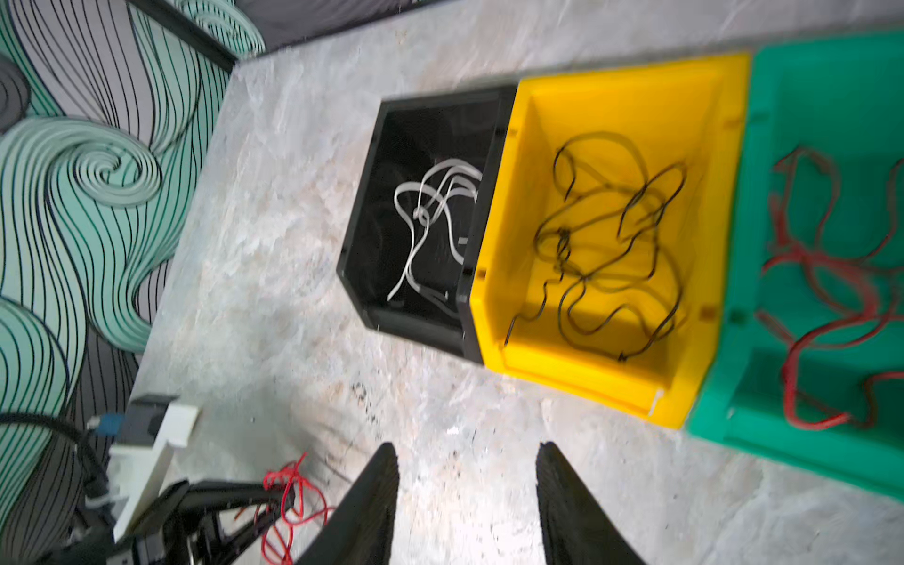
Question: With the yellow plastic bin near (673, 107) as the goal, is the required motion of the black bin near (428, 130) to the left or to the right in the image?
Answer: right

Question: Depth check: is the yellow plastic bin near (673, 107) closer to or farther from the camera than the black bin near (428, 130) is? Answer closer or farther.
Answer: closer

